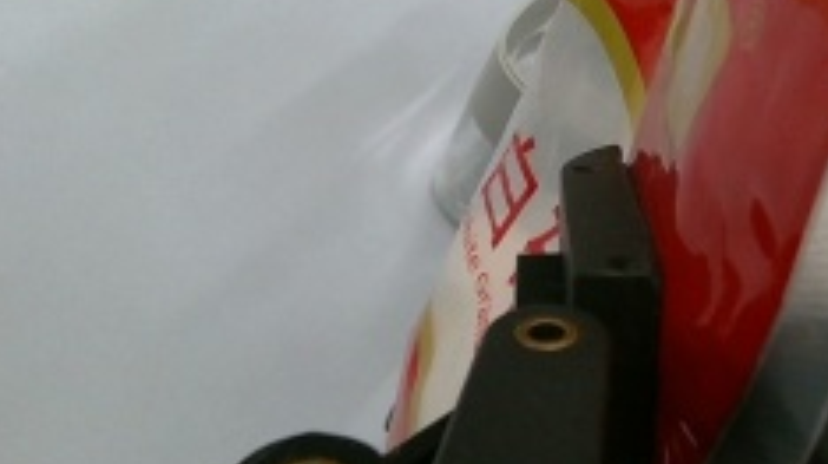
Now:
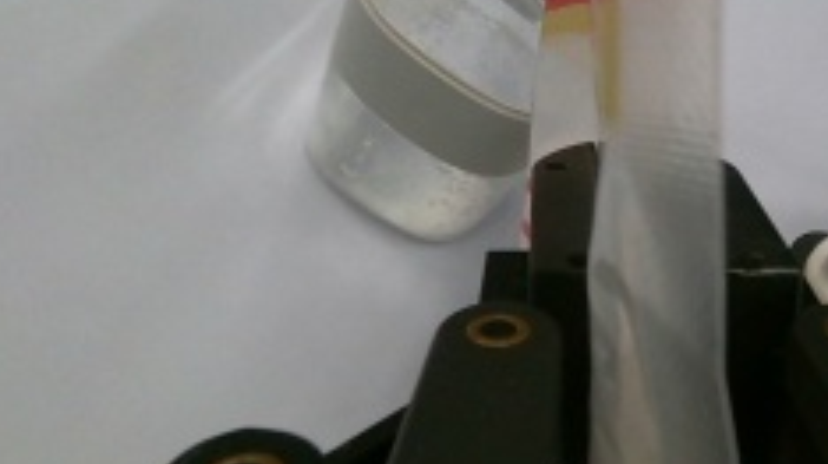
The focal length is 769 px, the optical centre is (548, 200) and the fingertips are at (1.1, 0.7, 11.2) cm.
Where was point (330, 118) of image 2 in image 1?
[456, 160]
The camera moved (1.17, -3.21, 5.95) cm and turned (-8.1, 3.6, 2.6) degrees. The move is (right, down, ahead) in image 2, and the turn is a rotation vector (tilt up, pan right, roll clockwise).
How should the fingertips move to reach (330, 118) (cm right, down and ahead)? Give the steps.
Match in image 1: (456, 160)
Lens distortion: small
With the camera's turn undone = (456, 160) rotated by (8.1, -3.6, -2.6) degrees = (400, 54)
Parallax in x = 400 - 330 = 70 px
Pixels from centre = 400 - 548 = -148 px
Depth = (focal length * move right - pixels from centre * move ahead) / parallax = (769 * 1.17 - (-148) * 5.95) / 70 = (899.73 - (-880.6)) / 70 = 1780.33 / 70 = 25.4 cm
Right of the camera = (x - centre x) * depth / focal length = (330 - 548) * 25.4 / 769 = -7.2 cm
Down from the camera = (y - centre y) * depth / focal length = (118 - 200) * 25.4 / 769 = -2.7 cm
Offset = (right, down, depth) - fingertips = (-7.2, -2.7, 25.4) - (1.1, 0.7, 11.2) = (-8.3, -3.4, 14.2) cm
Is that point where the fingertips would close? no
